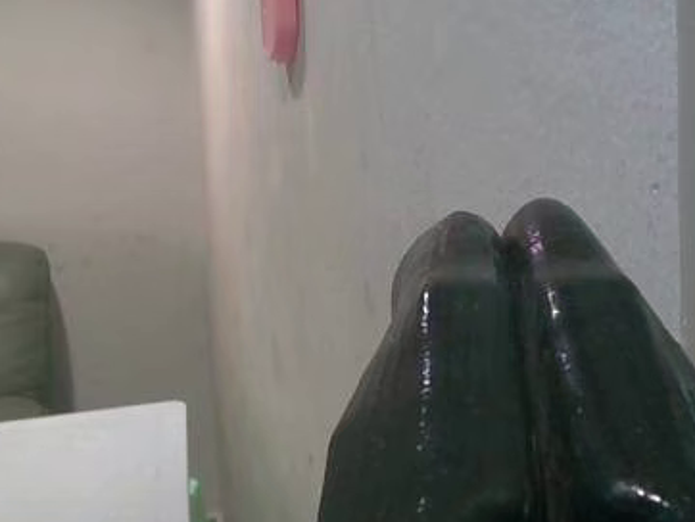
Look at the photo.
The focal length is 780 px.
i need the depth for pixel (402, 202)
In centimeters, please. 33.7 cm.
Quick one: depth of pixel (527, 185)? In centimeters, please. 20.9 cm.
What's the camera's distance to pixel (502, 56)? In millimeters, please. 220 mm.
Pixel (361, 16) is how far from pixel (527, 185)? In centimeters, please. 19.1 cm.
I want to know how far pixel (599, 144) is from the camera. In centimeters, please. 16.9 cm.
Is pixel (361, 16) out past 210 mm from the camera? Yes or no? Yes.
